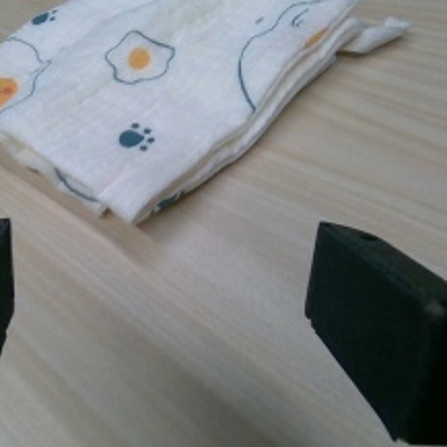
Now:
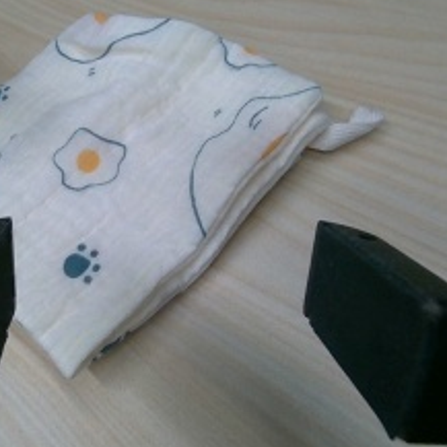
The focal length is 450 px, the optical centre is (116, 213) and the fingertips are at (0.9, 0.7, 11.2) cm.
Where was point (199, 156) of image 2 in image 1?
[245, 49]
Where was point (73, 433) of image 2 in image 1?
[131, 284]
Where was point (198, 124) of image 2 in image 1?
[241, 30]
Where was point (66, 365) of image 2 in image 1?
[127, 210]
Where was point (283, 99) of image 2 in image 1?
[322, 2]
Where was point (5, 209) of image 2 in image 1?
[59, 97]
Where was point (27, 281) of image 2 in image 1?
[84, 150]
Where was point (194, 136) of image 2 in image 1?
[238, 39]
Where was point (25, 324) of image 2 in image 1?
[85, 182]
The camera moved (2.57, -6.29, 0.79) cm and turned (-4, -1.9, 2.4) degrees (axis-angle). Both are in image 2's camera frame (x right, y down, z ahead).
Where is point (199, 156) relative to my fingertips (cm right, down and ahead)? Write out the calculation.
In image 1: (245, 49)
Lens distortion: small
Corrected for the turn = (245, 49) rotated by (4, 1.9, -2.4) degrees = (257, 5)
Disparity in y = 5 - 156 = -151 px
Pixels from centre = 5 - 213 = -208 px
Depth = (focal length * move down - pixels from centre * move ahead) / disparity = (450 * (-6.29) - (-208) * 0.79) / (-151) = (-2830.5 - (-164.32)) / (-151) = -2666.18 / (-151) = 17.7 cm
Right of the camera = (x - centre x) * depth / focal length = (199 - 116) * 17.7 / 450 = 3.3 cm
Down from the camera = (y - centre y) * depth / focal length = (156 - 213) * 17.7 / 450 = -2.2 cm
From the fingertips = (right, down, depth) - fingertips = (3.3, -2.2, 17.7) - (0.9, 0.7, 11.2) = (2.4, -2.9, 6.5) cm
Would closing now pinch that exact spot? no
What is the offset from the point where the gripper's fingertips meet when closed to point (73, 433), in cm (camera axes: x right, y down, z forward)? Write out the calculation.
In image 1: (131, 284)
Lens distortion: small
Corrected for the turn = (131, 284) rotated by (4, 1.9, -2.4) degrees = (148, 251)
Disparity in y = 251 - 433 = -182 px
Pixels from centre = 251 - 213 = 38 px
Depth = (focal length * move down - pixels from centre * move ahead) / disparity = (450 * (-6.29) - 38 * 0.79) / (-182) = (-2830.5 - 30.02) / (-182) = -2860.52 / (-182) = 15.7 cm
Right of the camera = (x - centre x) * depth / focal length = (73 - 116) * 15.7 / 450 = -1.5 cm
Down from the camera = (y - centre y) * depth / focal length = (433 - 213) * 15.7 / 450 = 7.7 cm
From the fingertips = (right, down, depth) - fingertips = (-1.5, 7.7, 15.7) - (0.9, 0.7, 11.2) = (-2.4, 7.0, 4.5) cm
Would closing now pinch that exact spot? no
